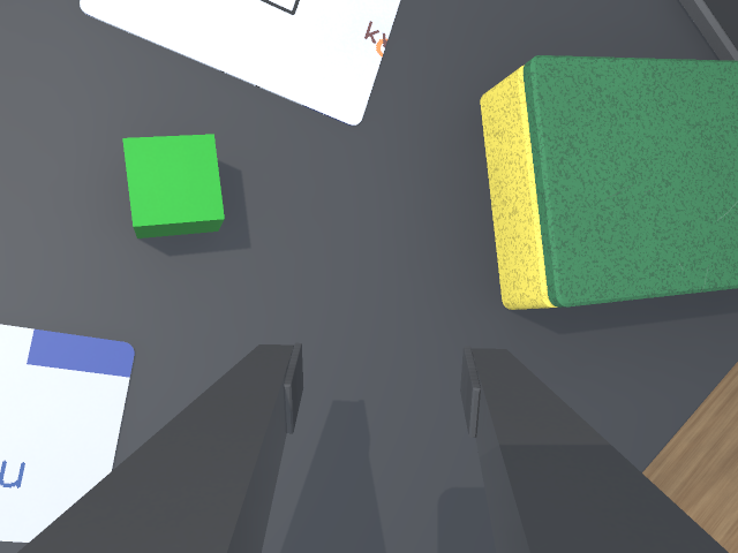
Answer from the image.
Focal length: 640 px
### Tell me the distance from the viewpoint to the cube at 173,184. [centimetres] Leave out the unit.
16.2

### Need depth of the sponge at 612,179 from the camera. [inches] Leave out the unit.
7.4

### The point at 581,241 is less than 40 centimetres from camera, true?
yes

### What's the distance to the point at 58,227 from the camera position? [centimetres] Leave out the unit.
17.3

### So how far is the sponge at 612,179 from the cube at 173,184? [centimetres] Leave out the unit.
12.3

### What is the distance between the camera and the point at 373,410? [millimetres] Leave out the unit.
196

